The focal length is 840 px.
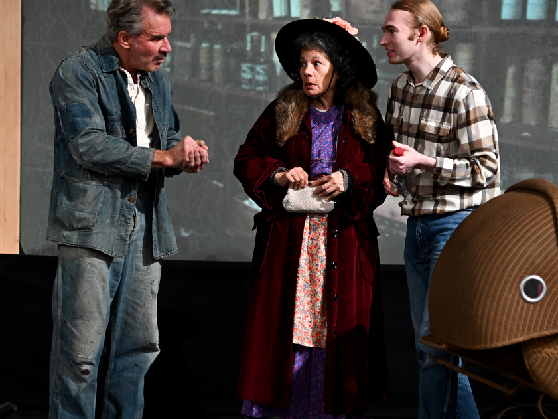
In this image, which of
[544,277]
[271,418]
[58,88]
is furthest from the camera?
[271,418]

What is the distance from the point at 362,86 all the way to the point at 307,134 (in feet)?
0.92

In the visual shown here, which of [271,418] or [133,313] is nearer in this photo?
[133,313]

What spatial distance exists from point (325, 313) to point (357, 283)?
0.16 m

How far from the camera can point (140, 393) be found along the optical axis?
3.08m

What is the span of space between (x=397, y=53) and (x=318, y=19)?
328mm

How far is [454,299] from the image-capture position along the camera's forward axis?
2527 millimetres

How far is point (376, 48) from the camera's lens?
14.3ft

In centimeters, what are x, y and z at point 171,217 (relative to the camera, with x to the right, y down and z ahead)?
(-56, 4, 439)

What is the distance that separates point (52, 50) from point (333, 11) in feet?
4.83

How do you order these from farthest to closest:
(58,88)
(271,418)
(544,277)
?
(271,418), (58,88), (544,277)

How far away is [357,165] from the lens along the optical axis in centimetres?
307

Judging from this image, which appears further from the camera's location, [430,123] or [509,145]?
[509,145]

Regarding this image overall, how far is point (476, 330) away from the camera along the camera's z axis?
95.4 inches

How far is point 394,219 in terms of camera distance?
4.44 metres

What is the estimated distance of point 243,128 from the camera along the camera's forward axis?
4.38 meters

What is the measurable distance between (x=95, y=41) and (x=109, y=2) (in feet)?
0.71

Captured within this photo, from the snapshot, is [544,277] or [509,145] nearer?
[544,277]

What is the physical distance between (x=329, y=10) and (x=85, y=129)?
1.95m

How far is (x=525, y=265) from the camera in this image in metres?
2.38

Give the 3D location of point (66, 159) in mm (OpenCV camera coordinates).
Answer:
(-740, -173, 2920)

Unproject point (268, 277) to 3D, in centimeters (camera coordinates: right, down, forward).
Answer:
(-4, 25, 312)

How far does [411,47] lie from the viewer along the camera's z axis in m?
2.98
